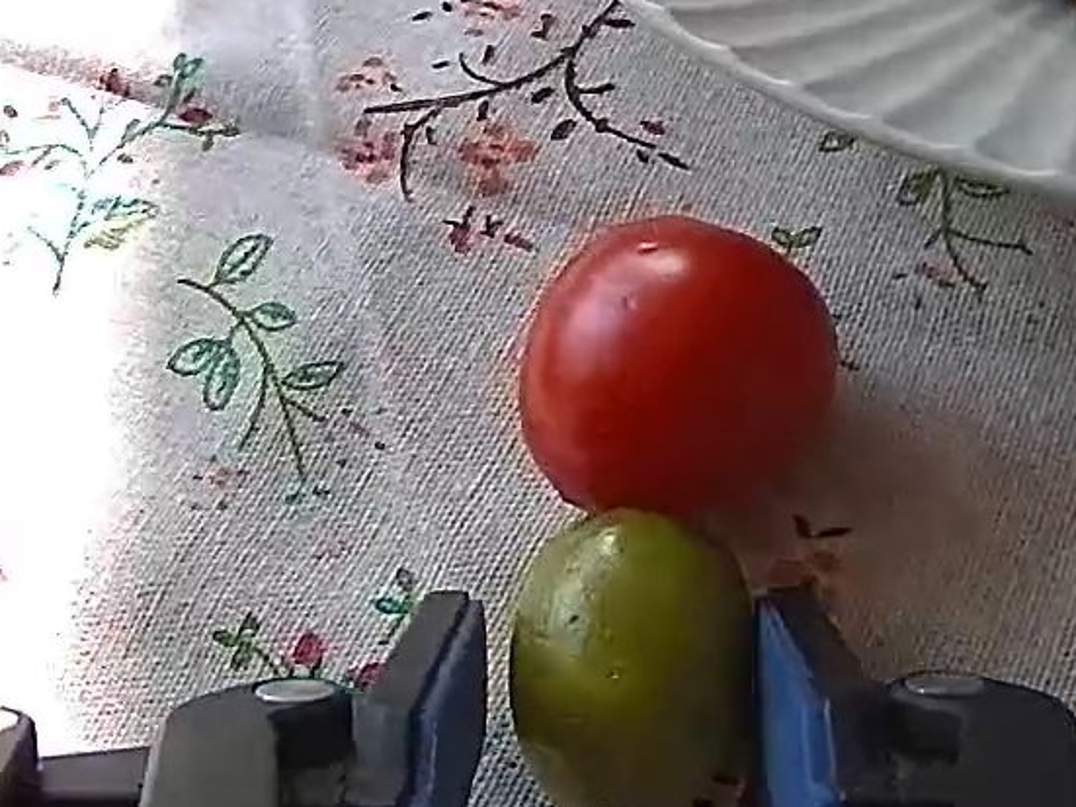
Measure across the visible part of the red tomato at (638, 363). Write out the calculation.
True span ≈ 3.6 cm
Edge pixels: (522, 353), (833, 380)
Apparent span = sqrt((833 - 522)^2 + (380 - 353)^2) = 312 px
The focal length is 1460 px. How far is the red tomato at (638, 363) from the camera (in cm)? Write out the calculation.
Depth = focal length * true span / apparent span = 1460 * 3.6 / 312 = 16.8 cm
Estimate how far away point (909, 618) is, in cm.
16.7
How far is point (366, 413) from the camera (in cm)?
19.6
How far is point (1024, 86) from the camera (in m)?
0.174
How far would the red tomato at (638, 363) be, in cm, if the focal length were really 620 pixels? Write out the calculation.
Depth = focal length * true span / apparent span = 620 * 3.6 / 312 = 7.2 cm
